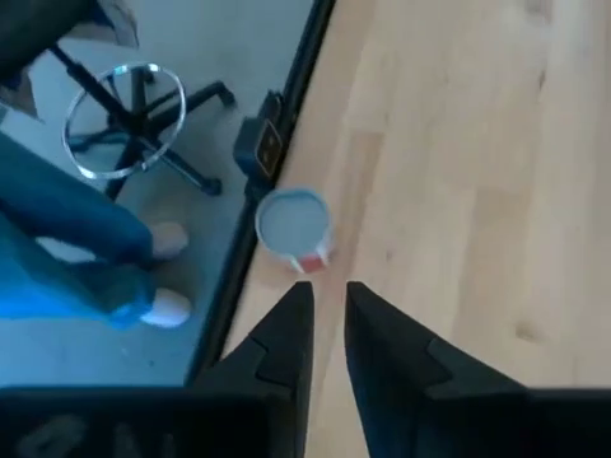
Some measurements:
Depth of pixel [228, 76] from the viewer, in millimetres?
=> It's roughly 1541 mm from the lens.
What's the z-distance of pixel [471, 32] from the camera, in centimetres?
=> Looks like 44.1 cm.
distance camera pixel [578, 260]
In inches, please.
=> The camera is 13.6 in from pixel [578, 260].
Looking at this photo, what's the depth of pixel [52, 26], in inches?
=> Maybe 32.3 in.
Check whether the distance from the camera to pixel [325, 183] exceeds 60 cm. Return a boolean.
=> false
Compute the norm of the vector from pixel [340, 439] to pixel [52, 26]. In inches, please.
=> Roughly 36.9 in in a straight line.
